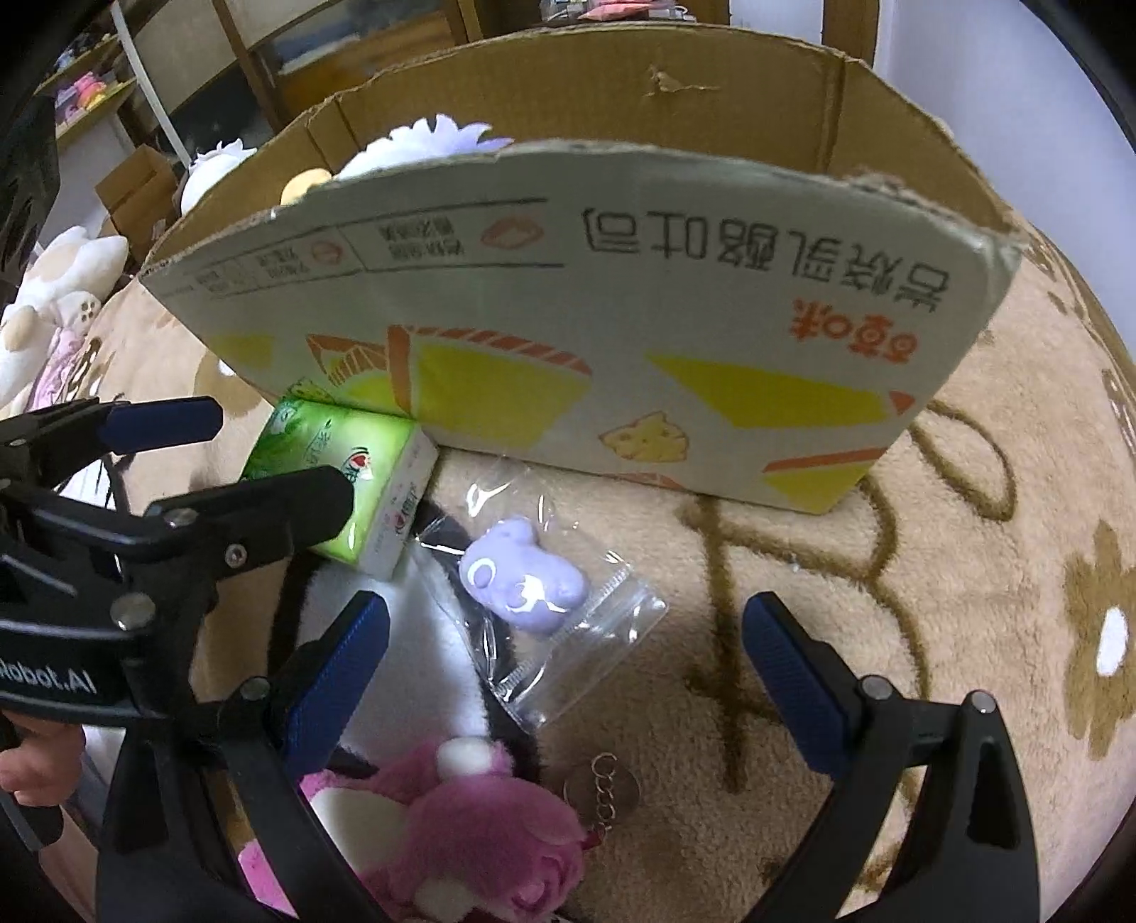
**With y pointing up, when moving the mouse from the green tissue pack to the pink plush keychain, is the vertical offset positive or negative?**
Negative.

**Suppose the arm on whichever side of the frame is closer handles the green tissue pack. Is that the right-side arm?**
No.

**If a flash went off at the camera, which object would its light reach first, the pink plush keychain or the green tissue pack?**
The pink plush keychain.

